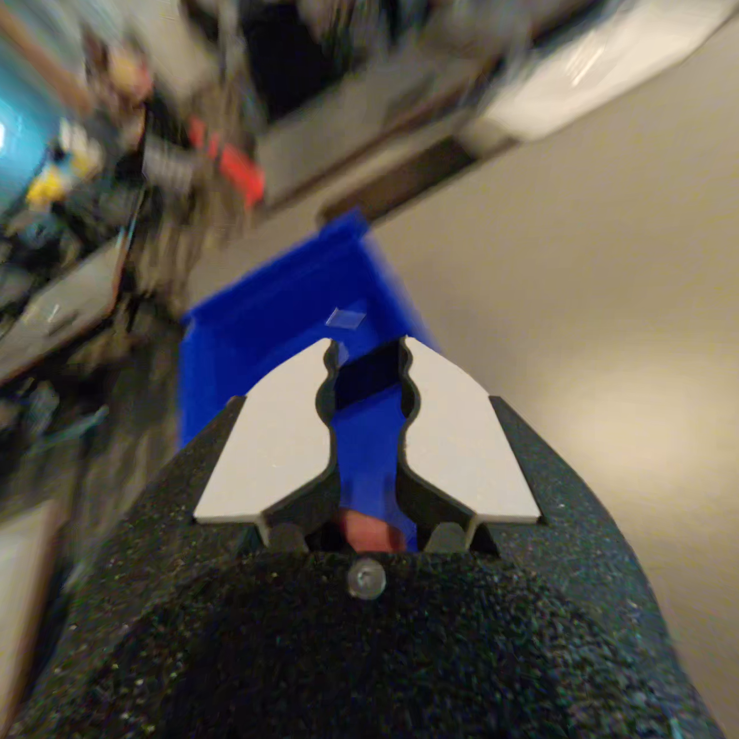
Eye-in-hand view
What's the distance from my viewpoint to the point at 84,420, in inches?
About 93.7 inches
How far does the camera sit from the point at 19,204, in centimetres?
About 335.1 centimetres
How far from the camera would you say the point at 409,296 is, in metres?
About 0.366 metres
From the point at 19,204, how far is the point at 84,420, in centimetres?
About 286.1 centimetres
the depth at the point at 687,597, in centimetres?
About 18.5 centimetres
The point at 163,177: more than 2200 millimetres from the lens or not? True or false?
True
